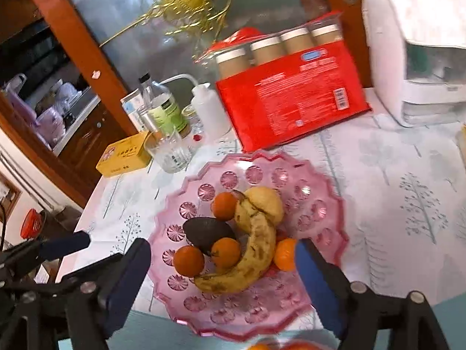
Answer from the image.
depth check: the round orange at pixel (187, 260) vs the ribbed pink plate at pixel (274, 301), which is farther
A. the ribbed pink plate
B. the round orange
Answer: B
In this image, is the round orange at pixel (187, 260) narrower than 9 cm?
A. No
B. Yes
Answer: B
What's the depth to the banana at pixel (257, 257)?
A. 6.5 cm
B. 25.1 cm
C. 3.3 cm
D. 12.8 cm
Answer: B
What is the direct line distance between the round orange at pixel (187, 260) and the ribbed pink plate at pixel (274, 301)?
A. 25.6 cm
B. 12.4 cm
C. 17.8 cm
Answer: B
